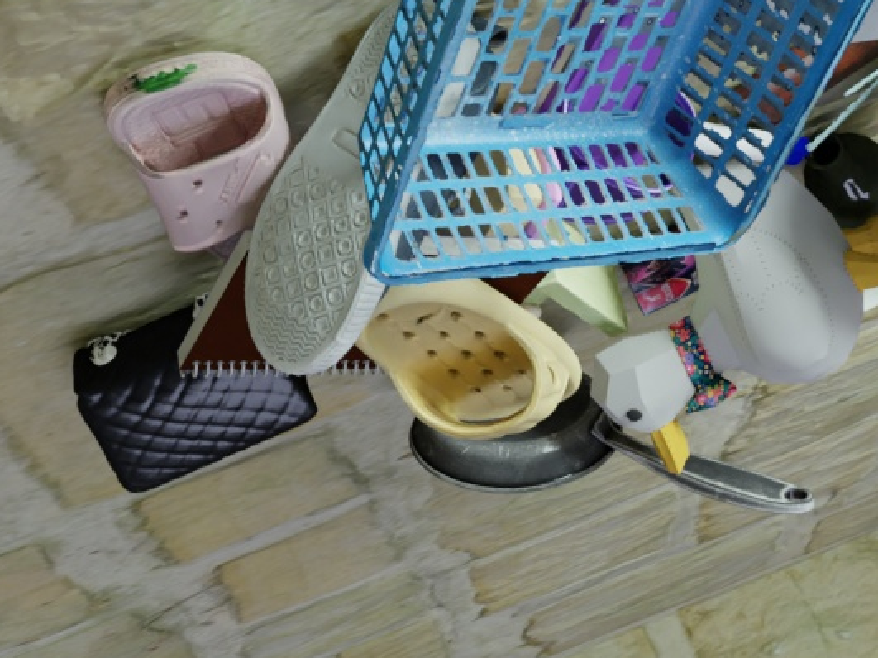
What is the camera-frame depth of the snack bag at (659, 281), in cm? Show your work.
Edge pixels: (624, 276), (697, 267)
Actual size across the line of sight: about 6.5 cm
Apparent size = sqrt((697 - 624)^2 + (276 - 267)^2) = 74 px
Focal length: about 1520 px
Distance from the camera = focal length * actual size / apparent size = 1520 * 6.5 / 74 = 133.5 cm
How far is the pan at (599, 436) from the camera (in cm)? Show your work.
Edge pixels: (418, 462), (805, 490)
Actual size across the line of sight: about 33.2 cm
Apparent size = sqrt((805 - 418)^2 + (490 - 462)^2) = 388 px
Distance from the camera = focal length * actual size / apparent size = 1520 * 33.2 / 388 = 130.1 cm
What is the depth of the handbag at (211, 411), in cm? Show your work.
Edge pixels: (107, 461), (304, 377)
Actual size across the line of sight: about 15.5 cm
Apparent size = sqrt((304 - 107)^2 + (461 - 377)^2) = 214 px
Distance from the camera = focal length * actual size / apparent size = 1520 * 15.5 / 214 = 110.1 cm
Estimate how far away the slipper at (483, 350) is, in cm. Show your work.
Edge pixels: (379, 301), (550, 415)
Actual size across the line of sight: about 13.6 cm
Apparent size = sqrt((550 - 379)^2 + (415 - 301)^2) = 206 px
Distance from the camera = focal length * actual size / apparent size = 1520 * 13.6 / 206 = 100.3 cm
